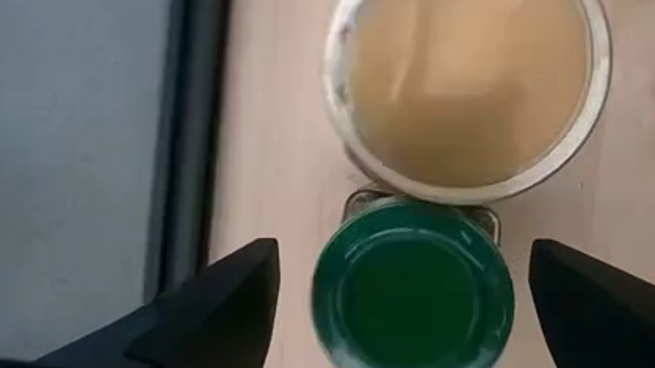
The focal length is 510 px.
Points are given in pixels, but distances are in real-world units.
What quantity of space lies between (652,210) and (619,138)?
32mm

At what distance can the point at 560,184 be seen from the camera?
0.660 ft

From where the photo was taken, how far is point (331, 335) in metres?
0.11

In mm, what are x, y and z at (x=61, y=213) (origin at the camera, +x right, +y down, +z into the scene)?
(-121, 14, 241)

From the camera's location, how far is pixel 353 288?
11.0 cm

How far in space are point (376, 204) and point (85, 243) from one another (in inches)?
7.00

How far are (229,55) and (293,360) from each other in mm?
136

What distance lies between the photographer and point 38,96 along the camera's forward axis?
240 millimetres

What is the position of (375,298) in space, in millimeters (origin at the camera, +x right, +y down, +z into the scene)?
(10, 25, 109)

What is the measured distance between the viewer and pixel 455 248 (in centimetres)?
10.6

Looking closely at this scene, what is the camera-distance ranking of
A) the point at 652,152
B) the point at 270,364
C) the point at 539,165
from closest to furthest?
1. the point at 539,165
2. the point at 652,152
3. the point at 270,364

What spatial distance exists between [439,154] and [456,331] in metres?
0.04

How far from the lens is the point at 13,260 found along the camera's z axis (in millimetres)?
247

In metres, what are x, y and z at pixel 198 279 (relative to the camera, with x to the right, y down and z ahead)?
(-0.021, 0.015, 0.084)

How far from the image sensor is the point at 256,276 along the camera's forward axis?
0.09m

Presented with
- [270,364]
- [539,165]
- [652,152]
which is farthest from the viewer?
[270,364]

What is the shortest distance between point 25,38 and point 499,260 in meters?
0.23

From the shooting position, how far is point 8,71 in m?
0.24

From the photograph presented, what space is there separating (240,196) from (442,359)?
0.450ft

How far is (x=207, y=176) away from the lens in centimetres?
22.2

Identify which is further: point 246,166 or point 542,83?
point 246,166

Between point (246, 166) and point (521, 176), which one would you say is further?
point (246, 166)

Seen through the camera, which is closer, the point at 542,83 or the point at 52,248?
the point at 542,83
